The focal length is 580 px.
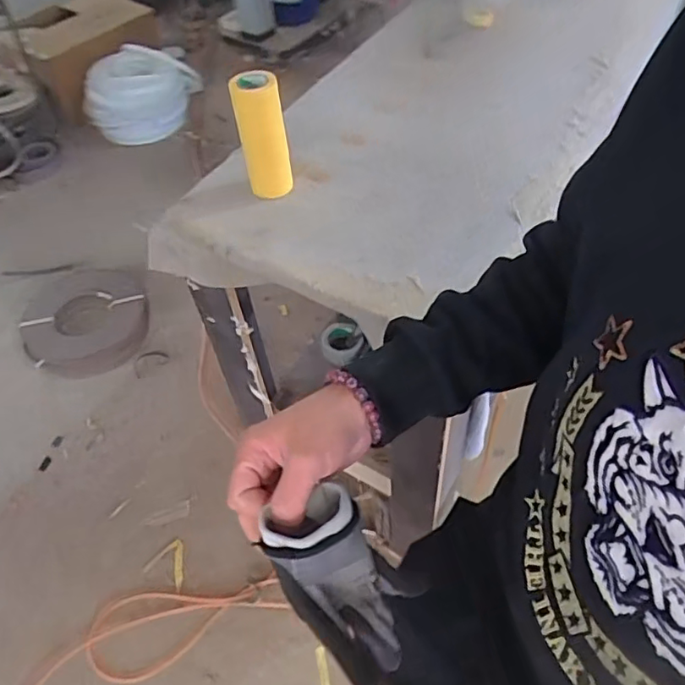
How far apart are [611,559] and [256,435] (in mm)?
243

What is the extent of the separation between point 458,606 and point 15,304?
2007 millimetres

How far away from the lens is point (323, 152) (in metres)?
0.983

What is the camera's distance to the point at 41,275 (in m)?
2.157

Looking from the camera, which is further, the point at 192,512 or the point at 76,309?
the point at 76,309

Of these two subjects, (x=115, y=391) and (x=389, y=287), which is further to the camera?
(x=115, y=391)

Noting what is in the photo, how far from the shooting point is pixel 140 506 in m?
1.586

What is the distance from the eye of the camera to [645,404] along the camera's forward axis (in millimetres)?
263

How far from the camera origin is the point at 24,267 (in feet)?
7.067

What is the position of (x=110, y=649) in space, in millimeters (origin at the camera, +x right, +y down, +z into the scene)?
(-541, 714, 1341)

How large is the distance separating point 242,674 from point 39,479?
2.615ft

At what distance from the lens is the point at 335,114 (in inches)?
40.41

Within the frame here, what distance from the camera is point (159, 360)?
1892 mm

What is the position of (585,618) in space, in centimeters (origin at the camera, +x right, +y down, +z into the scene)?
(13.4, 15.2, 31.7)

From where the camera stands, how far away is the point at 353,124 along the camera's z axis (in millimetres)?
1020

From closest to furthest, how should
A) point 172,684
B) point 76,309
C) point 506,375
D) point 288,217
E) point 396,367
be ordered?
point 396,367 < point 506,375 < point 288,217 < point 172,684 < point 76,309

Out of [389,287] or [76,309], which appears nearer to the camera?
[389,287]

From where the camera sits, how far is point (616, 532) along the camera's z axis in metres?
0.286

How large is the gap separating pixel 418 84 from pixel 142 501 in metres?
1.266

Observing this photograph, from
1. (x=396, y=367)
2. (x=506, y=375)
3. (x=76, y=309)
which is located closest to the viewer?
(x=396, y=367)

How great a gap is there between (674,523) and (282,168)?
2.764 ft

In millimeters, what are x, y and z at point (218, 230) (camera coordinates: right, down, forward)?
(-188, -170, 875)

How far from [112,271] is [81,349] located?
39.3 cm
